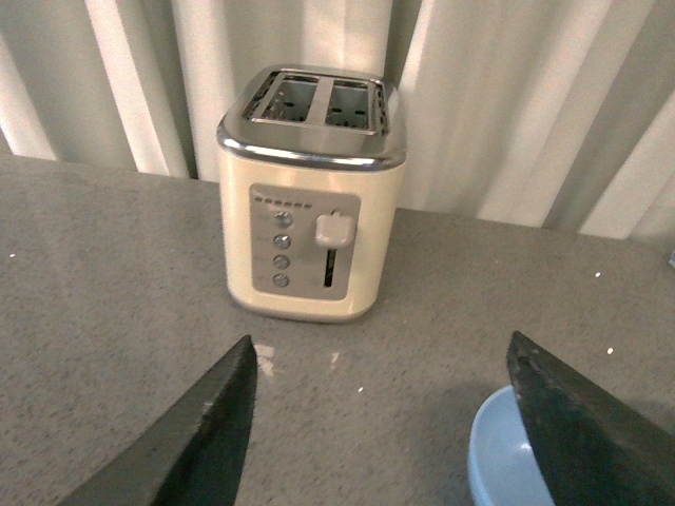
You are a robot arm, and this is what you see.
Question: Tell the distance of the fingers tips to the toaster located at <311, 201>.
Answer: 0.249 m.

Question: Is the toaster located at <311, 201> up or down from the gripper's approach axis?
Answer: Down.

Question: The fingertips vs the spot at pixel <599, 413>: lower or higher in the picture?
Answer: Higher.

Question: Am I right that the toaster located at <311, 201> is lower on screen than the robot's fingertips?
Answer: No.

